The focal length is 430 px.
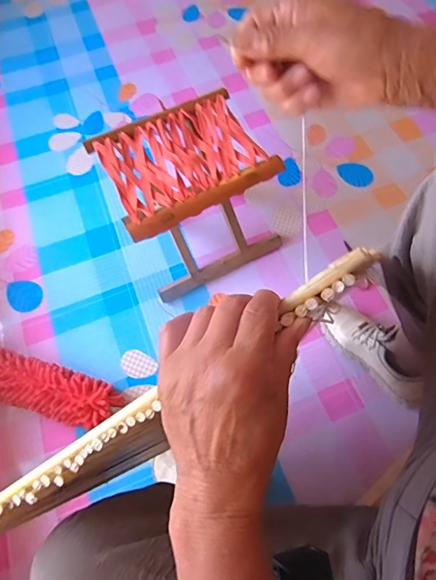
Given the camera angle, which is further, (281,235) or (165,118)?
(281,235)

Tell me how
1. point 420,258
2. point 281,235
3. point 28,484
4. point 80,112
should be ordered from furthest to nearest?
1. point 80,112
2. point 281,235
3. point 420,258
4. point 28,484

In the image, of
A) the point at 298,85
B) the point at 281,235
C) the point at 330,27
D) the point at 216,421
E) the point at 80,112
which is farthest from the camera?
the point at 80,112

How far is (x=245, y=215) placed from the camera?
96.4cm

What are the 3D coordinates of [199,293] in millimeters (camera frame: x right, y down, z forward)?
(-37, 7, 893)

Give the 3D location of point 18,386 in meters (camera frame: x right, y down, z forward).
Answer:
(-0.346, 0.167, 0.769)

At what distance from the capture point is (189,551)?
0.23 m

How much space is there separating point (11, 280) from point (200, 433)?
2.676 feet

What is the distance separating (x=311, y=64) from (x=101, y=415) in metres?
0.65

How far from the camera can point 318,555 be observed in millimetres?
276

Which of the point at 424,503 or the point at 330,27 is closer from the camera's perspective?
the point at 330,27

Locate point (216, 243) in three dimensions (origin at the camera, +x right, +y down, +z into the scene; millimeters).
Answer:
(-3, -105, 953)

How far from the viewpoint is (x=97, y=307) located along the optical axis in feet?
2.93

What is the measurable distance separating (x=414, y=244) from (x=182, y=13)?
1.12 m

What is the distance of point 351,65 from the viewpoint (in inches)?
10.50

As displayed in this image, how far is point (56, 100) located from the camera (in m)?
1.15

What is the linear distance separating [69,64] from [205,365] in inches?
49.40

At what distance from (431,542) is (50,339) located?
0.76 meters

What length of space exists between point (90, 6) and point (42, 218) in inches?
30.26

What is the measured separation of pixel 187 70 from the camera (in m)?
1.18

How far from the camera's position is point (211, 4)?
1.28 metres

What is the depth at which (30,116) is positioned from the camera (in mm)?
1129
